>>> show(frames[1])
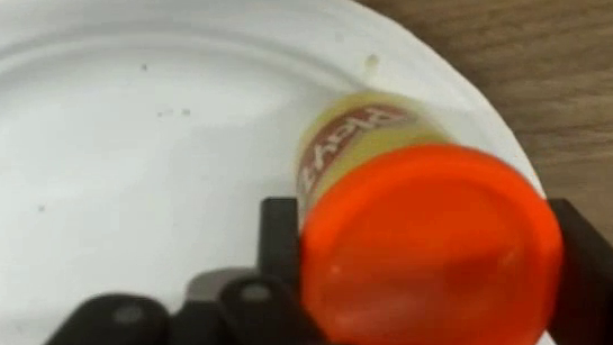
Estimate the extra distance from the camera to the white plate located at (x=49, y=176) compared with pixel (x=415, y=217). about 2.4 in
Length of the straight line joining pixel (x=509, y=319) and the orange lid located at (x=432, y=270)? about 0.7 in
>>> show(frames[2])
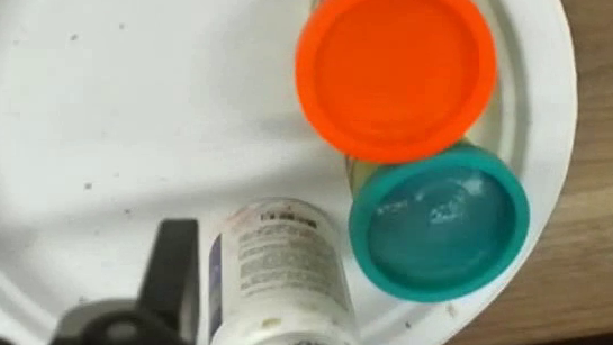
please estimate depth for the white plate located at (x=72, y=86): about 10.1 in
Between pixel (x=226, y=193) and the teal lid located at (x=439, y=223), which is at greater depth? pixel (x=226, y=193)
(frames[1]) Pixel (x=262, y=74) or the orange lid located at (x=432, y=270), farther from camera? pixel (x=262, y=74)
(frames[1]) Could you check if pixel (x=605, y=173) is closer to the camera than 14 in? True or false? true
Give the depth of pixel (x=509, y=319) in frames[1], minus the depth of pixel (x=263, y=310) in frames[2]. -3.1 in
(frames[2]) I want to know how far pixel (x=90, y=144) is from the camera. about 10.5 in
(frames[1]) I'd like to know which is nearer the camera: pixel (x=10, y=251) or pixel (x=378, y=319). pixel (x=378, y=319)
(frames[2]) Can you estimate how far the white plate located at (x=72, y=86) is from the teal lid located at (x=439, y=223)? about 4.7 in
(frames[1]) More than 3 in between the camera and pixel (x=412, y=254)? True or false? true
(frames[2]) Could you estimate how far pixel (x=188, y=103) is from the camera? about 10.4 in
